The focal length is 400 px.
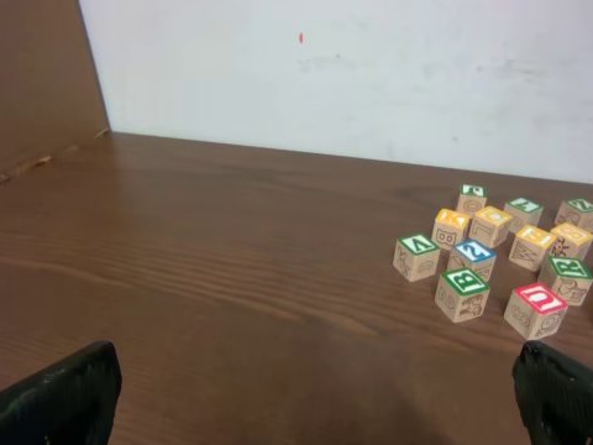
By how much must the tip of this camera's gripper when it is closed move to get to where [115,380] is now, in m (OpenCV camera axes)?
(-0.047, 0.004, 0.003)

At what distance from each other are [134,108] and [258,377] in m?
0.562

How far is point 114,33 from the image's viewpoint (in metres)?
0.632

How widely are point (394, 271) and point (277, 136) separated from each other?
0.341 meters

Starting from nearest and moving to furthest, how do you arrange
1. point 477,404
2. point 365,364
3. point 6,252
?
point 477,404
point 365,364
point 6,252

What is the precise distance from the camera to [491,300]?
1.131 ft

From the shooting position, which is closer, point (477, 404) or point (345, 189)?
point (477, 404)

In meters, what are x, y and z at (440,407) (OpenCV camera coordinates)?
(0.095, 0.122, 0.260)

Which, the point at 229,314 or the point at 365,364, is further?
the point at 229,314

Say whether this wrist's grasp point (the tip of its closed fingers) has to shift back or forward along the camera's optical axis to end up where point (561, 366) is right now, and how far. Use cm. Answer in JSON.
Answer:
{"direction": "back", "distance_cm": 1.9}

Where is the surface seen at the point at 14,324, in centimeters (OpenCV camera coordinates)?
(-22.6, 8.2, 32.9)

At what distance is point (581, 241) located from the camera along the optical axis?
368 millimetres

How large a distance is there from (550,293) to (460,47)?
0.346 meters

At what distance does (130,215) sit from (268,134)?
26.1cm

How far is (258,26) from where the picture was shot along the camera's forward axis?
0.567 metres

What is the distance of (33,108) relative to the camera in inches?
22.75

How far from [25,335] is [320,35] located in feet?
1.578

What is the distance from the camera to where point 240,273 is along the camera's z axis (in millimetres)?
381

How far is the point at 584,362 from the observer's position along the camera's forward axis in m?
0.287

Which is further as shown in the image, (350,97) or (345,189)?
(350,97)

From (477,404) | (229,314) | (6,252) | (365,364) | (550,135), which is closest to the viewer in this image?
(477,404)

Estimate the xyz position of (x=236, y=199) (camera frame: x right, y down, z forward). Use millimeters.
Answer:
(-74, -29, 506)

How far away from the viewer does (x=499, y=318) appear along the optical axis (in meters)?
0.327

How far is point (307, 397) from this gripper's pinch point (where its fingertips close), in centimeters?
19.3

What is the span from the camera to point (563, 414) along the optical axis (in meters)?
0.072

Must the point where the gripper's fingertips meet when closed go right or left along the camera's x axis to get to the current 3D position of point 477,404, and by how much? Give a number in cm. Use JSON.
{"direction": "right", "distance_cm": 11.8}

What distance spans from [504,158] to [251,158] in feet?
1.215
